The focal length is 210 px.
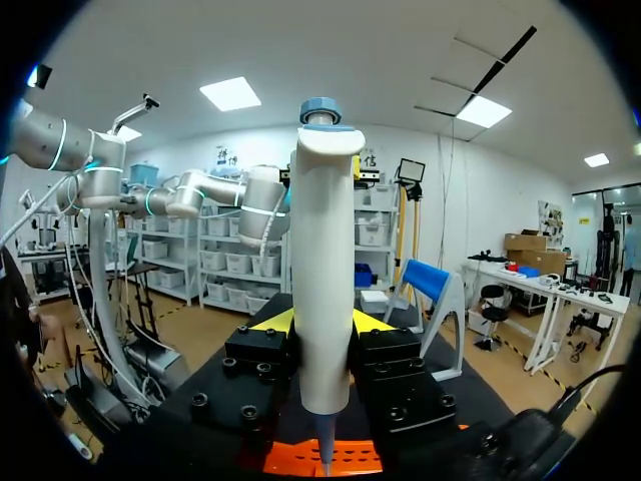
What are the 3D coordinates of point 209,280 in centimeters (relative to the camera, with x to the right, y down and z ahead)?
(-161.6, 64.2, 260.5)

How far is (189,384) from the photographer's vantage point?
0.296m

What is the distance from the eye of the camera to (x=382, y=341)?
0.073 meters

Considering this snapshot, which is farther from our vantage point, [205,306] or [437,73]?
[205,306]

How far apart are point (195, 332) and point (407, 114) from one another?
3540mm

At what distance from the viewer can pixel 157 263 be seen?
2.370 meters

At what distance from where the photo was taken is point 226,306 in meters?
2.295

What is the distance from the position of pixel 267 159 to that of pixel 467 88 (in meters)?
2.711

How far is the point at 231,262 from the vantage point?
230.4 cm

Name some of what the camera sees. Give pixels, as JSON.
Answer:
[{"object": "pipette", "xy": [323, 272]}]

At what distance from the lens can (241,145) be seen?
2.821m

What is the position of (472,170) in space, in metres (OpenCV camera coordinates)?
(2.277, -0.980, 2.588)

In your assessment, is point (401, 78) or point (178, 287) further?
point (178, 287)

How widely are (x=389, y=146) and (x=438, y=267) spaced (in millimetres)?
1806

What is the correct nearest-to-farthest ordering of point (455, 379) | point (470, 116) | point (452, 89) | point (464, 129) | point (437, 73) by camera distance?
1. point (455, 379)
2. point (437, 73)
3. point (452, 89)
4. point (470, 116)
5. point (464, 129)

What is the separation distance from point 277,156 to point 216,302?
83.41 inches

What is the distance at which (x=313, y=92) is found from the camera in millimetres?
2012

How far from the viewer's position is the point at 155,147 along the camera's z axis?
2949 mm
